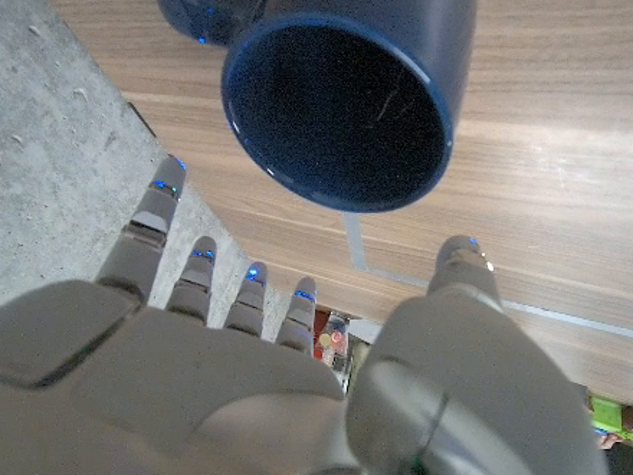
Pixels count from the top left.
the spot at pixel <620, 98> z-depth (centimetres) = 17.5
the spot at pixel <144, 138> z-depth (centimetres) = 35.5
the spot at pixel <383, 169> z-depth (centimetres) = 14.2
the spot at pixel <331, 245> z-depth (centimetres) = 44.5
